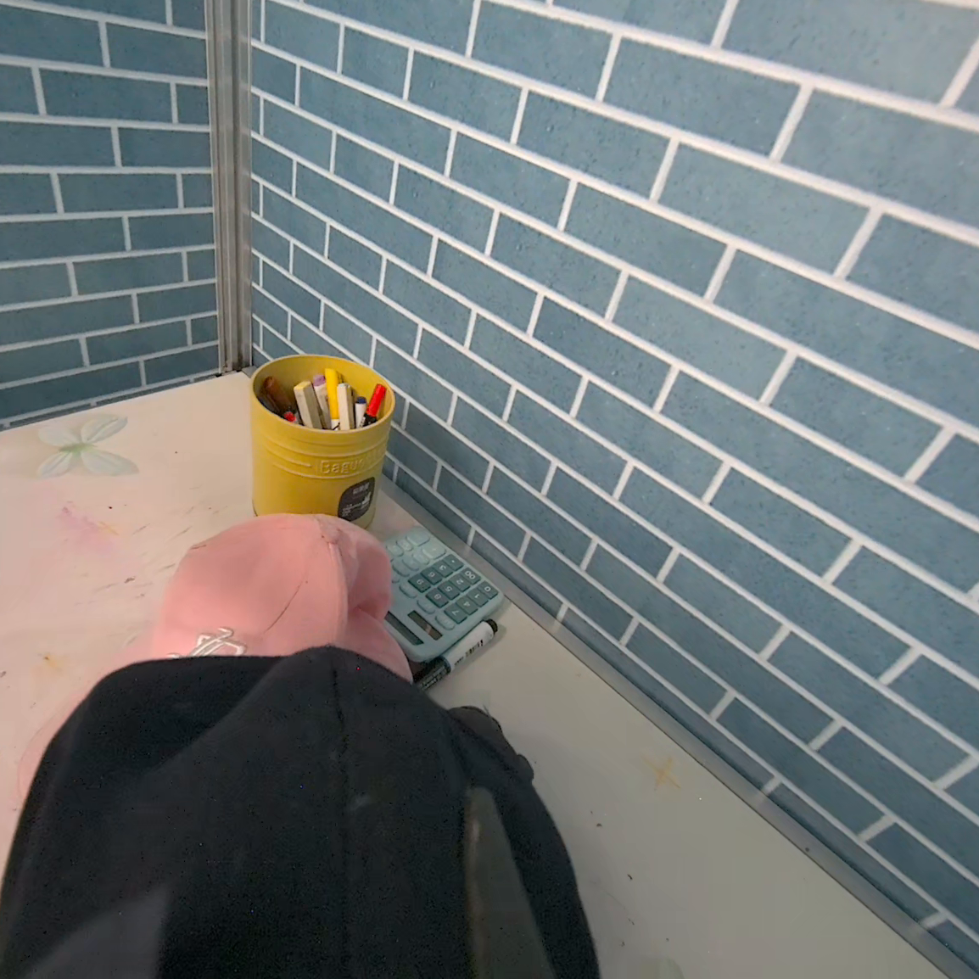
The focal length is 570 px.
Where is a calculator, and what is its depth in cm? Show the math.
Position in the image: (445, 595)
Edge pixels: (386, 541), (463, 636)
Span in pixels = sqrt((463 - 386)^2 + (636 - 541)^2) = 122 px
True span: about 11.7 cm
Depth = focal length * true span / span in pixels = 570 * 11.7 / 122 = 54.7 cm
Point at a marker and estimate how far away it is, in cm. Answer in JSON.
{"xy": [478, 637], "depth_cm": 50.5}
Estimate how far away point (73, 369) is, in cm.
67.8
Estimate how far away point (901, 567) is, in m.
0.367
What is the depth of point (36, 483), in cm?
55.0
